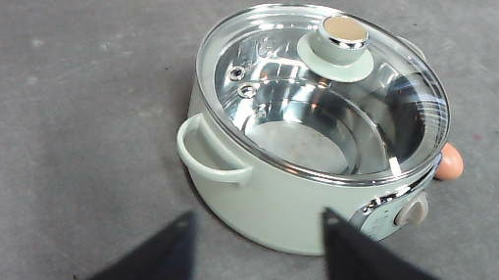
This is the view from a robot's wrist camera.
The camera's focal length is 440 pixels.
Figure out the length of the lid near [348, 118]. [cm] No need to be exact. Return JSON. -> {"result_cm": 23}
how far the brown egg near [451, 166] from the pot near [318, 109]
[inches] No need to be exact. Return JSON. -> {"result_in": 7}
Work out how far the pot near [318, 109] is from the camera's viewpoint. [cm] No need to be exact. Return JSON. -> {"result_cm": 52}
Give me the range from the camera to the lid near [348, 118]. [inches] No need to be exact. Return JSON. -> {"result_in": 20}
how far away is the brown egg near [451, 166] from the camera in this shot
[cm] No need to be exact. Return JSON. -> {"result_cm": 51}
